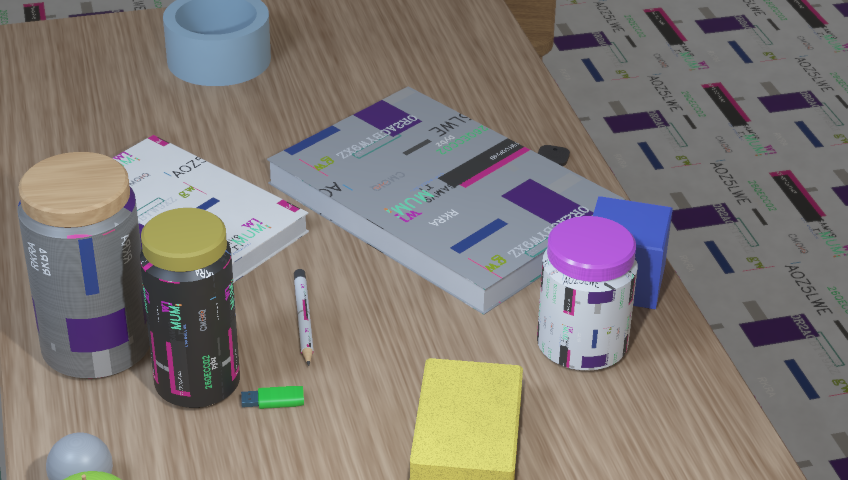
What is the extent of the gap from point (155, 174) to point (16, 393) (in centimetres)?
25.9

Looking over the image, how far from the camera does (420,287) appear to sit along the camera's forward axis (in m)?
1.231

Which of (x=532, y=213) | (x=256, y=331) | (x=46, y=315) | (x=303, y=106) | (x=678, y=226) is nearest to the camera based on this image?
(x=46, y=315)

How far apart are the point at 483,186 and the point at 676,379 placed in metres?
0.248

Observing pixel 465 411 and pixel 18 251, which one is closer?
pixel 465 411

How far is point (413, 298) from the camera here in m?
1.220

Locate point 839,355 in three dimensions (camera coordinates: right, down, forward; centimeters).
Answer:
(65.5, 18.2, 250.0)

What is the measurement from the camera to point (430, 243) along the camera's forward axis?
1.236m

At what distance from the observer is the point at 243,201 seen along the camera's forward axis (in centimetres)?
128.7

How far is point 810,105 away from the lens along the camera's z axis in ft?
10.186

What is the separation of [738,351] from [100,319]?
1.580 meters

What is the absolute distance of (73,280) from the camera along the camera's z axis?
107.9 cm

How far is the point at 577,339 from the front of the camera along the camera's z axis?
1.131 meters

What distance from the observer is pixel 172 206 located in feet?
4.199

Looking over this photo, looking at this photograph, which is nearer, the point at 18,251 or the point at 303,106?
the point at 18,251

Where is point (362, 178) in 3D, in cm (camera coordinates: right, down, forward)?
(-5.1, -5.1, 130.6)

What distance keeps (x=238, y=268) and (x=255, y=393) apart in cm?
14.4
